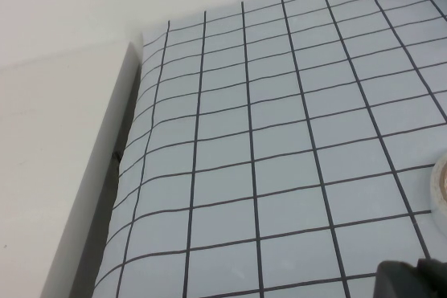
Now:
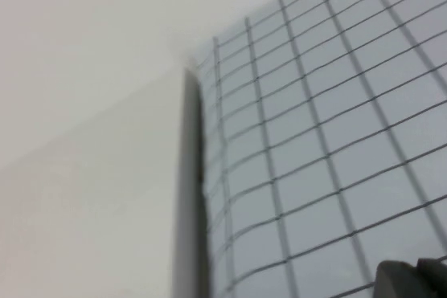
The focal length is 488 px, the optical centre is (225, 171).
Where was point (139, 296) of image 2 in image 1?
[22, 257]
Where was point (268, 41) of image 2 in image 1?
[222, 39]
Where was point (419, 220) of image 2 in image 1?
[321, 240]
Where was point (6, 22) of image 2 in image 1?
out of view
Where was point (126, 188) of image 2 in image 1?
[38, 145]
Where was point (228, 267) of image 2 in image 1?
[126, 247]
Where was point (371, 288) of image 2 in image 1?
[262, 294]
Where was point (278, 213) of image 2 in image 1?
[190, 204]
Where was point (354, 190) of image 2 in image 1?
[268, 199]
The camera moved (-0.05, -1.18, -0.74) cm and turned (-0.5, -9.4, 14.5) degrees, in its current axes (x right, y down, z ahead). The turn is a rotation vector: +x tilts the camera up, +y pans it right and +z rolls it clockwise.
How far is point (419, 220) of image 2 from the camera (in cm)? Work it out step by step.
Same point in image 1: (321, 240)
Lens distortion: small
Without the rotation = (321, 240) rotated by (0.5, 9.4, -14.5) degrees = (421, 201)
Parallax in y = 201 - 220 = -19 px
Pixels from centre = 201 - 171 = 30 px
Depth = (focal length · move down - pixels from centre · move ahead) / parallax = (488 · (-1.18) - 30 · (-0.74)) / (-19) = (-575.84 - (-22.2)) / (-19) = -553.64 / (-19) = 29.1 cm
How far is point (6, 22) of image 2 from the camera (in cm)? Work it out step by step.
Same point in image 1: out of view, so can't triangulate
Depth by eye ≈ 59.5 cm
